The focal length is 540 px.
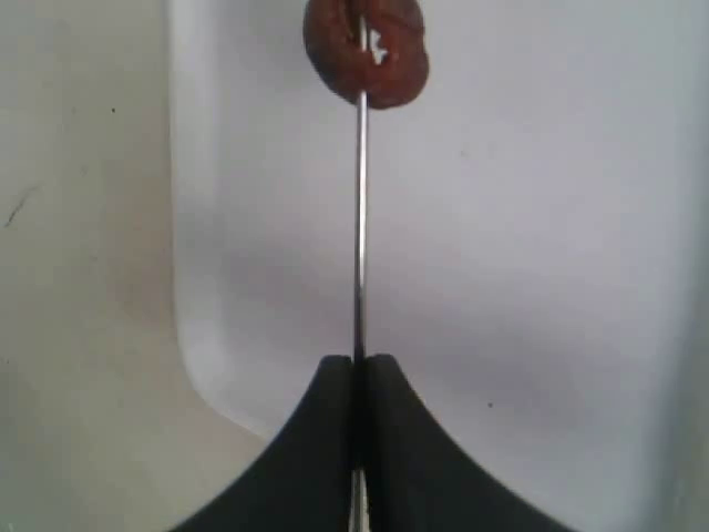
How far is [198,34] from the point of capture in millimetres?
196

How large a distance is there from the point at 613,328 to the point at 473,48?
73 mm

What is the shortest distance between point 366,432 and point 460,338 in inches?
2.00

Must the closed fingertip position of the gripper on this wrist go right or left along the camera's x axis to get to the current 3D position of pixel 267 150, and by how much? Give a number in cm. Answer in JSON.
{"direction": "left", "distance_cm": 3.0}

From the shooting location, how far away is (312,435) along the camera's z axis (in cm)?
8.4

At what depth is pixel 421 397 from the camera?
15.9cm

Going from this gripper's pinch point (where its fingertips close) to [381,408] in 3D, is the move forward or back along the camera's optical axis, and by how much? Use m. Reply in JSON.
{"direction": "back", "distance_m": 0.028}

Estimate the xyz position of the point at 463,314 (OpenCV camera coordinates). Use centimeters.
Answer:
(3.0, 1.9, 14.6)

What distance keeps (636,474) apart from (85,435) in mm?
299

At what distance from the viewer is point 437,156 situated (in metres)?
0.144

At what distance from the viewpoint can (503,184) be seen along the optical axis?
13.4 centimetres

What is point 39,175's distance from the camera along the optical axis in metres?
0.305

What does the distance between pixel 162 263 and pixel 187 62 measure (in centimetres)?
8.7

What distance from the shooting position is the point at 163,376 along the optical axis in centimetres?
25.3

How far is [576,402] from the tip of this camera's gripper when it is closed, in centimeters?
5.2

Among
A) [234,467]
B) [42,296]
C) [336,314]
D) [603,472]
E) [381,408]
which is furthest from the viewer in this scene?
[42,296]

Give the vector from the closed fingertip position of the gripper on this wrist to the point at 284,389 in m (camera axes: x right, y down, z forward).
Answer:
(-0.026, 0.019, 0.078)

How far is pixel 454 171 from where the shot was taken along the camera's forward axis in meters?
0.142

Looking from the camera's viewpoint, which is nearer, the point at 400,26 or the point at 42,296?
the point at 400,26

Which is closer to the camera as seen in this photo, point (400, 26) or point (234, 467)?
point (400, 26)

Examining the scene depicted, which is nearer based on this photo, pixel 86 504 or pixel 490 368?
pixel 490 368

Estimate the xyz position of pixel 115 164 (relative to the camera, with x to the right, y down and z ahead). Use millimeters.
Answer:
(-108, -36, 251)

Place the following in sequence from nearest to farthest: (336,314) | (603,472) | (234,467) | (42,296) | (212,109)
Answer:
(603,472) < (336,314) < (212,109) < (234,467) < (42,296)

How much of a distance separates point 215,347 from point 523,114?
0.482ft

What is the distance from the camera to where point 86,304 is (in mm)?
292

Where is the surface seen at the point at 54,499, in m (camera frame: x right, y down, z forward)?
(-0.199, 0.171, 0.369)
